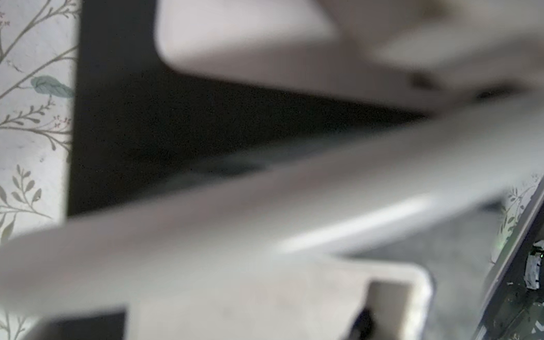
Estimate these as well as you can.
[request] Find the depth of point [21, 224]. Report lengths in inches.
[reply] 6.5 inches.
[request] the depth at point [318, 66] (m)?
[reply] 0.052 metres.
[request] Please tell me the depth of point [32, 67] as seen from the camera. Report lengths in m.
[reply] 0.168 metres.
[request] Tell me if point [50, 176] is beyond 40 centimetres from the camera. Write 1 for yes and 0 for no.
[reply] 0
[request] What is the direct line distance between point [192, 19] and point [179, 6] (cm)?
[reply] 0.2 centimetres.
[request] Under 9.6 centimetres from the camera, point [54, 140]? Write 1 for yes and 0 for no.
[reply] 0
